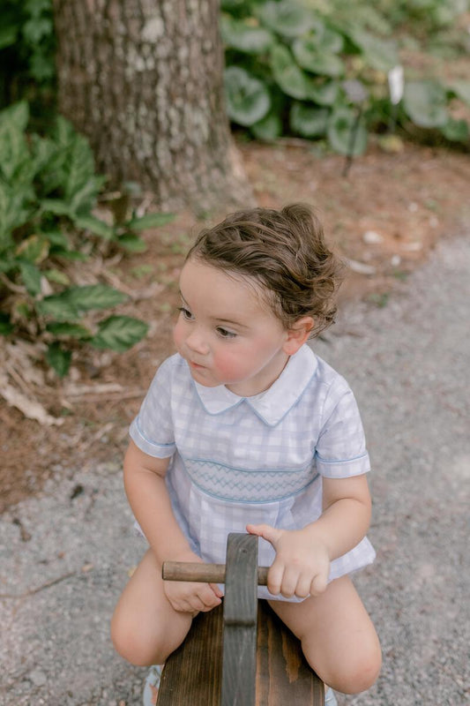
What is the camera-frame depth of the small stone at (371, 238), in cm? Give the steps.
Edge pixels: (363, 238), (383, 238)
Real size across the view ≈ 11.4 cm
Size in the image = 383 - 363 = 20 px
Focal length ≈ 690 px
Depth = focal length × real size / size in the image = 690 × 11.4 / 20 = 393.3 cm
